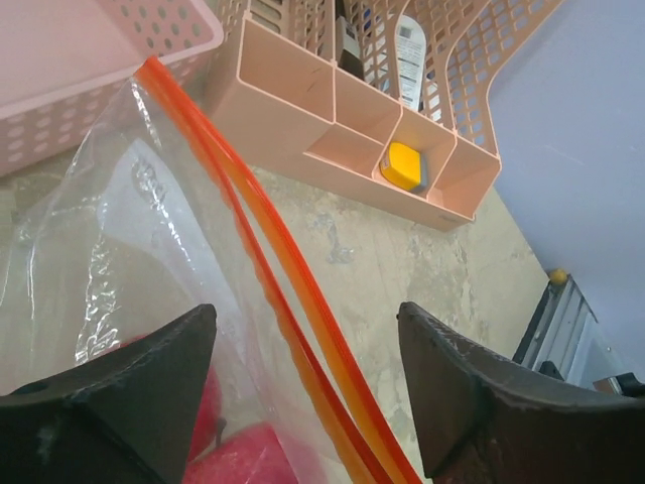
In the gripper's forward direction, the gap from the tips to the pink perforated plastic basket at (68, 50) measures 223 millimeters.
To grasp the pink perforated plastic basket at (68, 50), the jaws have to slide left.
